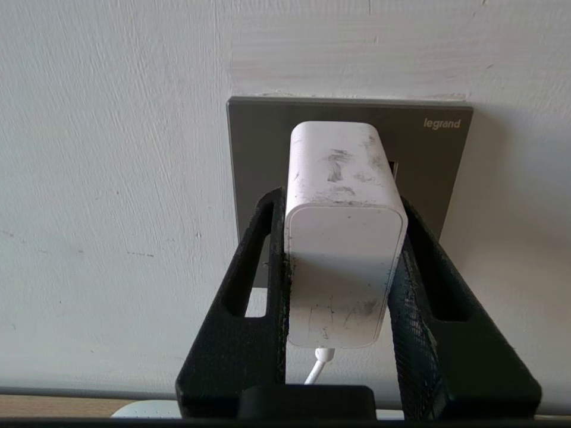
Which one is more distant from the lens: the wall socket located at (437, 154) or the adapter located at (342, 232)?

The wall socket

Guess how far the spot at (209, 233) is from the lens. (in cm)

18.5 cm

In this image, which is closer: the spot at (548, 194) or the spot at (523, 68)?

The spot at (523, 68)

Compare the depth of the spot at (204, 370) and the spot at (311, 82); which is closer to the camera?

The spot at (204, 370)

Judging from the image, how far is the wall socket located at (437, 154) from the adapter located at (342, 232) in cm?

7.5 cm

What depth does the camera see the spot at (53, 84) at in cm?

15.3 cm

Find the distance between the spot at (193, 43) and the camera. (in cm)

14.3 cm

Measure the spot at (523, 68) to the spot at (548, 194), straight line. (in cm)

6.0 cm

